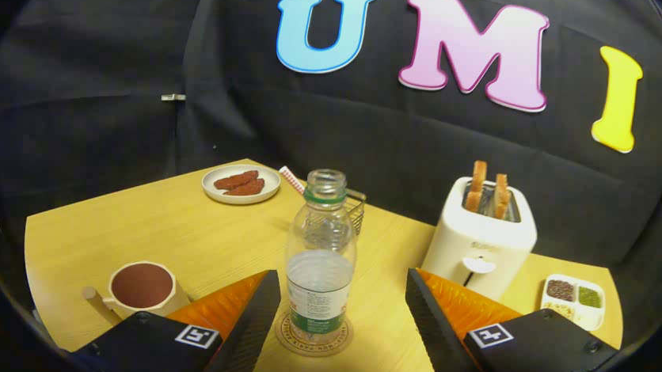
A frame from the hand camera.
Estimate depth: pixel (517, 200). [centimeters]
29.3 centimeters
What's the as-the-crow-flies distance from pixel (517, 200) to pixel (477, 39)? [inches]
15.8 inches
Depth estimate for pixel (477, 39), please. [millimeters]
403 millimeters
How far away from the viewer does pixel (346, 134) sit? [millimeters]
645 millimeters
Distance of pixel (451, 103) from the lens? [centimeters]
48.6 centimeters
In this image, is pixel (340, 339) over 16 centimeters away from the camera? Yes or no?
Yes
